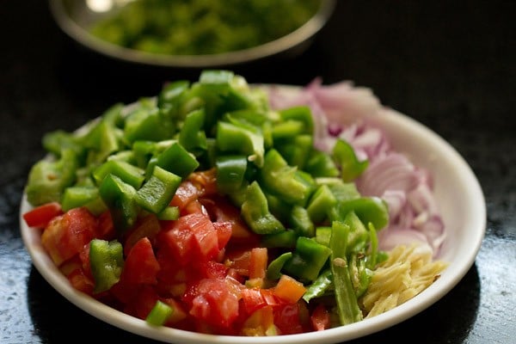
Straight-line distance, the spot at pixel <248, 139> to the green chili pepper at pixel <342, 276>? In centimeters, please.
=> Roughly 8 centimetres.
Depth to the spot at pixel <248, 139>, please. In centimeters, please.
=> Roughly 49 centimetres.
What's the z-distance of the red tomato piece at pixel <69, 234> from the camera? In centimeters, please.
=> Roughly 46 centimetres.
ok so the spot at pixel <471, 98> and the spot at pixel <49, 176>, which one is further away from the camera in this shot
=> The spot at pixel <471, 98>.
Determine the additional camera distance of the spot at pixel <188, 21> over the green chili pepper at pixel <342, 276>. In centimeters, please.
=> Roughly 24 centimetres.
What depth does the camera see the white ceramic dish at? In centimeters, please.
=> Roughly 49 centimetres.
